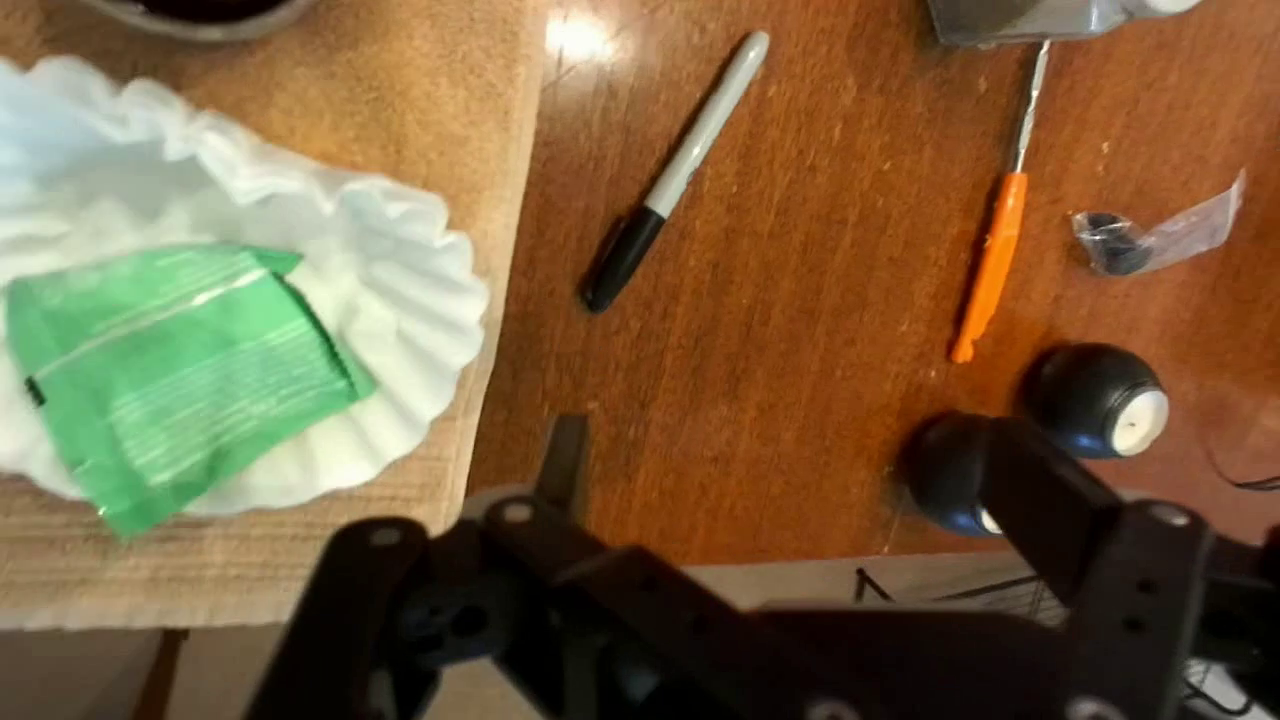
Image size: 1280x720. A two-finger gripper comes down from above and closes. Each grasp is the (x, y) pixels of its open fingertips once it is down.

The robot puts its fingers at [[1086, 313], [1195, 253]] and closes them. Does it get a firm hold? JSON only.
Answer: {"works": false, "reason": "misses"}

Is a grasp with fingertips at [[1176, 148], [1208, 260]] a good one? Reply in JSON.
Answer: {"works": true}

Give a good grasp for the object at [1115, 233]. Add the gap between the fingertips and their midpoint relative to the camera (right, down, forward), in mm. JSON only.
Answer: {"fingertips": [[1168, 162], [1181, 273]], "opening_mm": 72, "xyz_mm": [288, -78, 400]}

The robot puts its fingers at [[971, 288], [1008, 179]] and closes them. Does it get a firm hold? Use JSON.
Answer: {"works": false, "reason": "too_narrow"}

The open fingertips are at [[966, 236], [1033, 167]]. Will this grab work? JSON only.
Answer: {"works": false, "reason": "slips"}

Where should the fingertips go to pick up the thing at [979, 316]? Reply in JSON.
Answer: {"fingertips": [[949, 225], [1027, 244]]}

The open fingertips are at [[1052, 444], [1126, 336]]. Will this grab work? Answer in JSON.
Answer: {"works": true}

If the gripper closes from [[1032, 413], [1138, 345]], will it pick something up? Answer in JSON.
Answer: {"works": true}

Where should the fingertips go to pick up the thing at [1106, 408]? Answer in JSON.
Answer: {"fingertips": [[1052, 452], [1125, 329]]}

